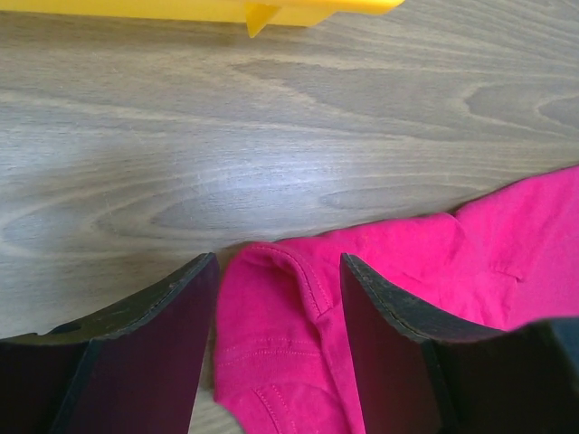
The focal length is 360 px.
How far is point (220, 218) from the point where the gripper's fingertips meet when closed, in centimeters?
5.0

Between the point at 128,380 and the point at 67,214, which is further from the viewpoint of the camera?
the point at 67,214

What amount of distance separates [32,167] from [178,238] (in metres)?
0.067

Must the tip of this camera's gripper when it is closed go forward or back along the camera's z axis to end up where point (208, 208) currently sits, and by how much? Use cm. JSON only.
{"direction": "forward", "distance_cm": 3.1}

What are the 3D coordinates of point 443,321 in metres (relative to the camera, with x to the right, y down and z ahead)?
(0.033, 0.022, 0.077)

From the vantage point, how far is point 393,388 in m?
0.073

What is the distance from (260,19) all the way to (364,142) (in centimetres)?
10.0

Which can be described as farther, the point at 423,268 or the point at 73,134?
the point at 423,268

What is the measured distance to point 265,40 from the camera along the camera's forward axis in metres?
0.190

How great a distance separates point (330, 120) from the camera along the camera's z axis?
8.40 inches

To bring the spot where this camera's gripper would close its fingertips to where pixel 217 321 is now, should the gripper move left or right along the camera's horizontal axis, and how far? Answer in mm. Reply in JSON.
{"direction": "left", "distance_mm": 32}

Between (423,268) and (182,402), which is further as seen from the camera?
(423,268)

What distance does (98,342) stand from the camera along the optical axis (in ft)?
0.196

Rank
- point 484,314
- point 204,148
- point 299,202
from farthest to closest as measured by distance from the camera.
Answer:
point 484,314, point 299,202, point 204,148

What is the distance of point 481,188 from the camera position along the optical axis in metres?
0.291

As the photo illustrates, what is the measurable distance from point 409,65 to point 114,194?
0.205 m

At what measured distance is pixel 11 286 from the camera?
14.3 cm

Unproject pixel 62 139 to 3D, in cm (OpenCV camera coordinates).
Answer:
(-9.7, -3.5, 14.8)

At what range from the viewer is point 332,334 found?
206mm

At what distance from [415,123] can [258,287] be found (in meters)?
0.159

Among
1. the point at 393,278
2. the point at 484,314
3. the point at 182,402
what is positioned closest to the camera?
the point at 182,402

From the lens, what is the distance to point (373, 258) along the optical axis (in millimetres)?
218

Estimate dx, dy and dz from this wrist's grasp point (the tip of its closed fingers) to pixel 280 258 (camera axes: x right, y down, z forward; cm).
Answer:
(0.0, 0.2, 3.0)

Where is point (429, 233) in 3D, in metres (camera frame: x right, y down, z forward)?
(0.093, 0.008, 0.240)

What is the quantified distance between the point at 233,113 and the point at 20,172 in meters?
0.097

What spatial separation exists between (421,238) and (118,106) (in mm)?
193

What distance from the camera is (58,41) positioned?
145 millimetres
